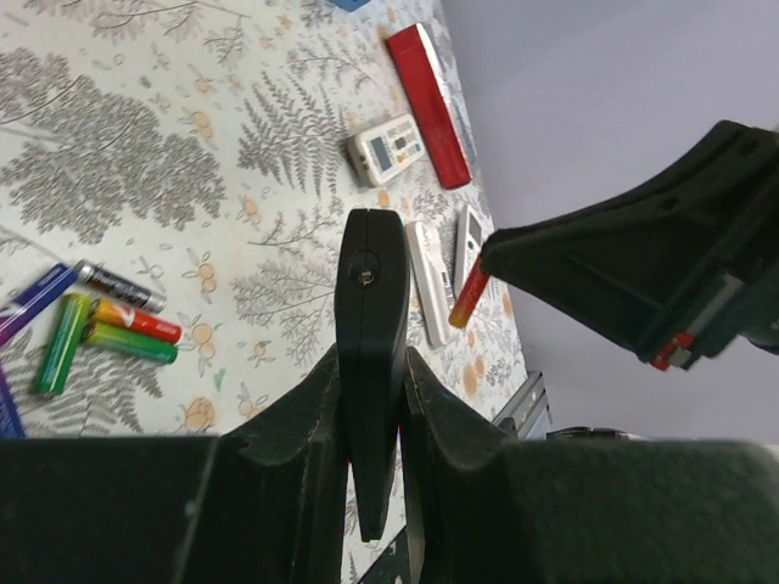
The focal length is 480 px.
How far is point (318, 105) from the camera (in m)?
0.403
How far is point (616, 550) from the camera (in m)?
0.029
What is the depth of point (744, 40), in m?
0.612
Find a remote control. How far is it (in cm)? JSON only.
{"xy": [382, 151], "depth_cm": 43.5}
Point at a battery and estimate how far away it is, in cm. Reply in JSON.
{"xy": [101, 335], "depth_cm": 20.9}
